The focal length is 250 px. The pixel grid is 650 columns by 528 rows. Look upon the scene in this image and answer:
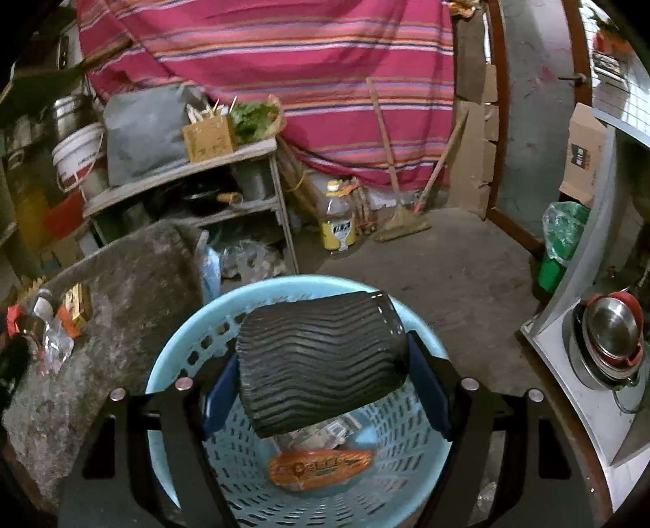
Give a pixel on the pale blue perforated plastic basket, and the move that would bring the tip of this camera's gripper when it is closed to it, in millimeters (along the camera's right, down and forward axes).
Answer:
(171,358), offset (-141, 46, 54)

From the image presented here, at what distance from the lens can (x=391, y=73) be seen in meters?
0.93

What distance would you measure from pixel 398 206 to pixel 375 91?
0.61 m

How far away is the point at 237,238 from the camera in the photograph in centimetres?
98.2

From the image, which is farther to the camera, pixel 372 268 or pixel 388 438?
pixel 372 268

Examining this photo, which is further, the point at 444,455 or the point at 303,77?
the point at 303,77

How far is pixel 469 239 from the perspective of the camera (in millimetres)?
1153

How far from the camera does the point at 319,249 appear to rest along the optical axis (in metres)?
1.17

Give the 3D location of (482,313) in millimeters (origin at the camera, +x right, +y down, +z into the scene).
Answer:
(585, 177, 798)

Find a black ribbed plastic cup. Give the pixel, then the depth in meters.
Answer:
(321,362), 0.093 meters

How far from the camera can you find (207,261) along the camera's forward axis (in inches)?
18.46

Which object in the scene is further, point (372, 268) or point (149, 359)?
point (372, 268)

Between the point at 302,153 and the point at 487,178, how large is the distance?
1051 mm

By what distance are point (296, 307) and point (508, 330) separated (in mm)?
936

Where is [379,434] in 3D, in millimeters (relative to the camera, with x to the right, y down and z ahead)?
(71, 228, 278)

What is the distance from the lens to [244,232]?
99.1cm

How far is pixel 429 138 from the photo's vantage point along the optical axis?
115.4cm

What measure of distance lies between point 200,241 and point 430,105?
1265 millimetres

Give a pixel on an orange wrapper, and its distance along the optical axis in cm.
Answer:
(321, 467), 24.6 cm

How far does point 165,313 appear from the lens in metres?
0.25
